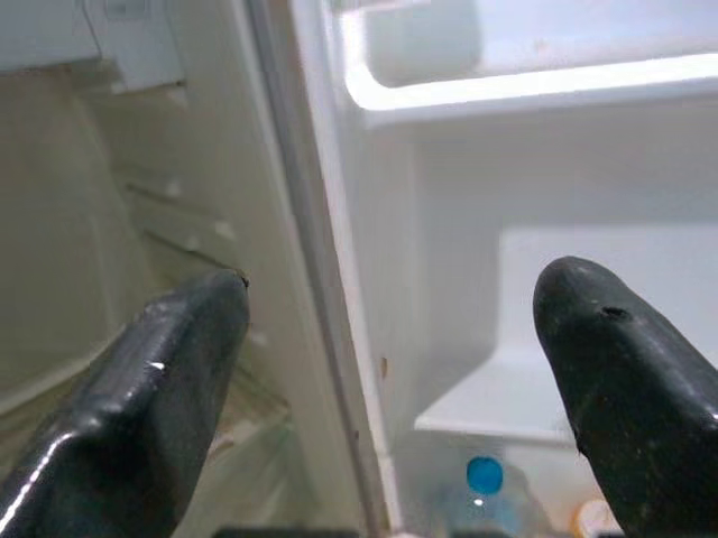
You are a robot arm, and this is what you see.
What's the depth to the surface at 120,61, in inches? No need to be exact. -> 12 inches
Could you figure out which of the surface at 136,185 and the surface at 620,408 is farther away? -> The surface at 136,185
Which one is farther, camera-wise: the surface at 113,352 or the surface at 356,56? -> The surface at 356,56
